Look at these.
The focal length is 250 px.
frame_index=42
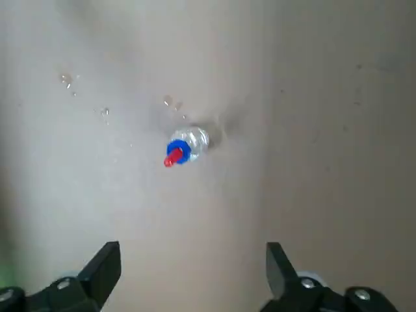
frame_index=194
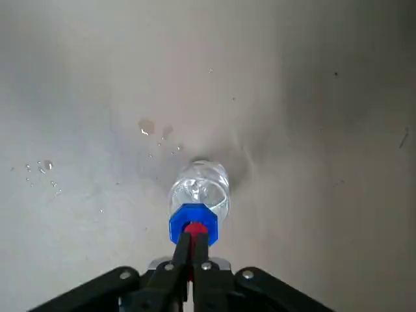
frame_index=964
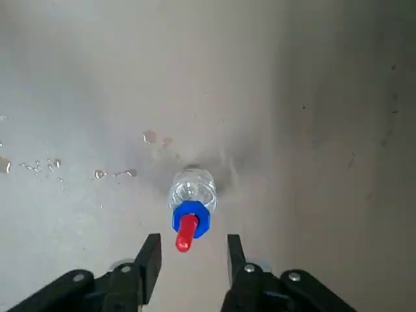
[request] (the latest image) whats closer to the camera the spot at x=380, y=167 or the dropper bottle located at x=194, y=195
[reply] The dropper bottle located at x=194, y=195.
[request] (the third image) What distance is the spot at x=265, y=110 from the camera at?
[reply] About 0.319 metres.
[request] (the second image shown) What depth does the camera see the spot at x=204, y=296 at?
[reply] About 0.082 metres.
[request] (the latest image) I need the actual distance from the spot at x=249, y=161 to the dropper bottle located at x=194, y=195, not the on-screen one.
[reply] About 0.108 metres.
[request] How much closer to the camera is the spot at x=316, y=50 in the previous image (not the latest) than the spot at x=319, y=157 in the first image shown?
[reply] 0.188 metres.
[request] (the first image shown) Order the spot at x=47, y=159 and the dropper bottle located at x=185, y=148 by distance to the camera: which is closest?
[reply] The dropper bottle located at x=185, y=148.
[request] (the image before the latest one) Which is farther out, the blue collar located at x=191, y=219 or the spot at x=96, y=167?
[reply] The spot at x=96, y=167.
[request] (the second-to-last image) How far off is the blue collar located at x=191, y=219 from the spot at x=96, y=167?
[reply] About 0.163 metres.
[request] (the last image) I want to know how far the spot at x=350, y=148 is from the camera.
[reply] About 0.330 metres.
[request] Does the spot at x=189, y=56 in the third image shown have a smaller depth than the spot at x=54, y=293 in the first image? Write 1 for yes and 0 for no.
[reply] 0
